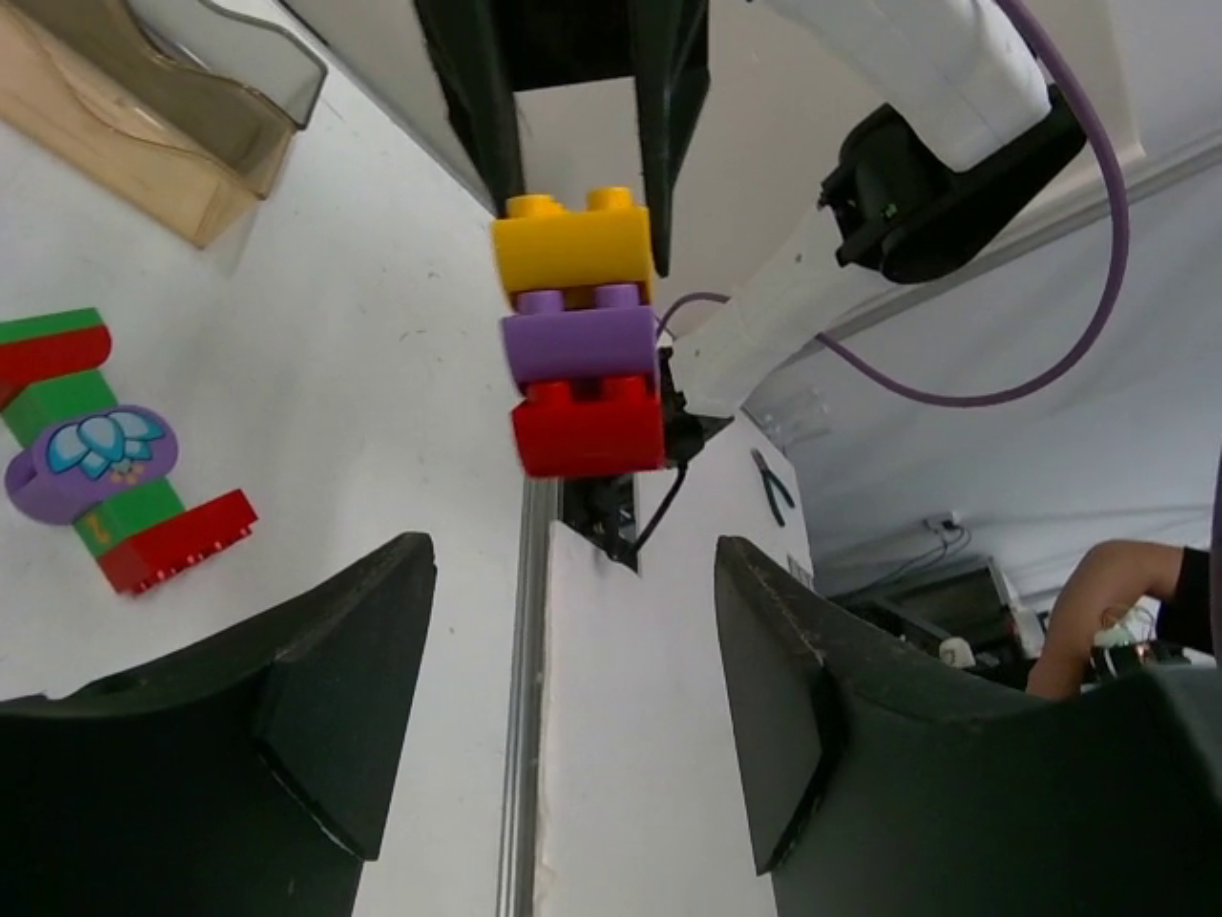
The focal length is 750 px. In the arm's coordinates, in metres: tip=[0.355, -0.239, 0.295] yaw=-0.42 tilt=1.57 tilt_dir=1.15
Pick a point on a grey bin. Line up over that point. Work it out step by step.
Grey bin: pixel (210, 77)
Spot straight below the gripper: (17, 797)
Error right in the image ≈ -0.090 m, ignoring height (the point only appears right of the landing spot because of the viewpoint)
Error up in the image ≈ 0.379 m
Image right, in the arm's axes = (cos(yaw), sin(yaw)) = (cos(-0.42), sin(-0.42)) = (0.913, -0.408)
Image up, in the arm's axes = (-sin(yaw), cos(yaw)) = (0.408, 0.913)
Move = error right × image right + error up × image up = -0.090 × (0.913, -0.408) + 0.379 × (0.408, 0.913) = (0.072, 0.383) m
Goal = tip + move = (0.355, -0.239) + (0.072, 0.383) = (0.427, 0.144) m
Length of the move = √(0.072² + 0.383²) = 0.390 m
Already lined up (within 0.02 m)? 0.390 ≥ 0.02, so no
